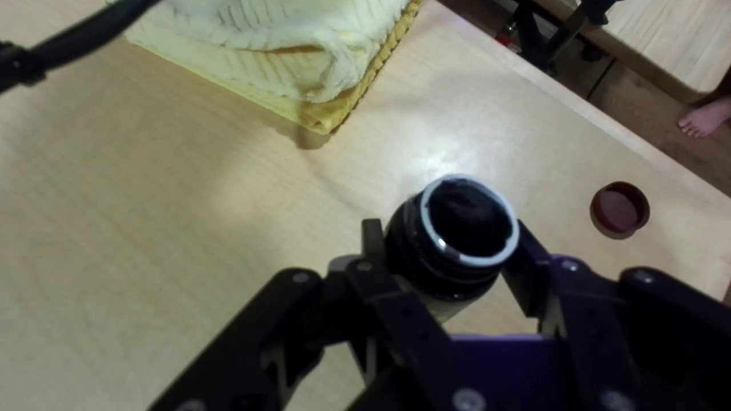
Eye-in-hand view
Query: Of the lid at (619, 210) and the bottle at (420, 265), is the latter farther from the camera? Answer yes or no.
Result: no
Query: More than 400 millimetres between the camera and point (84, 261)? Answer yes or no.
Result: no
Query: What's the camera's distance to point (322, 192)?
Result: 314 millimetres
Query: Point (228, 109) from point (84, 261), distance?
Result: 145 millimetres
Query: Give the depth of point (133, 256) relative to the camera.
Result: 286 millimetres
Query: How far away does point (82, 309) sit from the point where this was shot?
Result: 273 millimetres
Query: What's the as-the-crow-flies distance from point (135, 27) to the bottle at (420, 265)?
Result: 298 millimetres
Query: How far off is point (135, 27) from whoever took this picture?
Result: 312 millimetres
